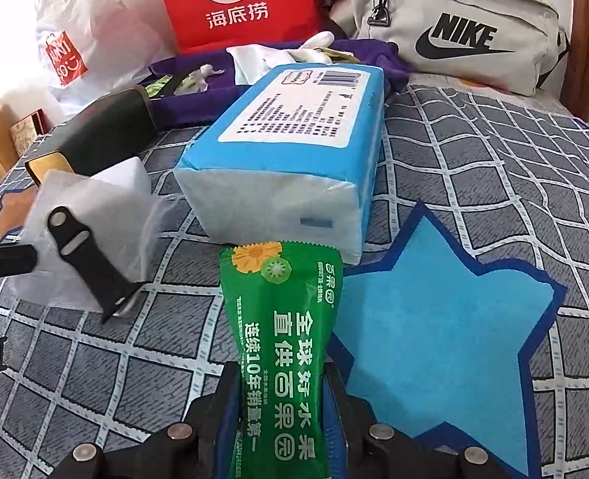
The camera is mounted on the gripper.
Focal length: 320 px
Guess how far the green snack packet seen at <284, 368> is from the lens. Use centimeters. 10.6cm.
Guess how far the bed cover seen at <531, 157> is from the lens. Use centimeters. 22.7cm.
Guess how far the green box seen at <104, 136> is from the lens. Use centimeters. 23.6cm.
